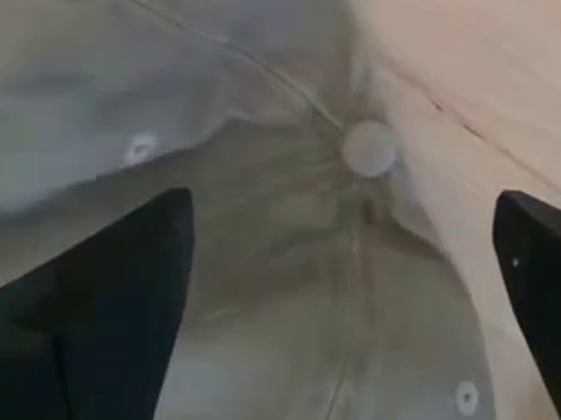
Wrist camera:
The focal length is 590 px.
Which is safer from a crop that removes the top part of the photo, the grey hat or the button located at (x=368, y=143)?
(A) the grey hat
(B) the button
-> (B)
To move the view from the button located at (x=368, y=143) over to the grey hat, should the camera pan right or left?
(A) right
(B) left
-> (B)
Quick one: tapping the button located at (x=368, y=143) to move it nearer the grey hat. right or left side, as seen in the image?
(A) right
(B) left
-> (A)
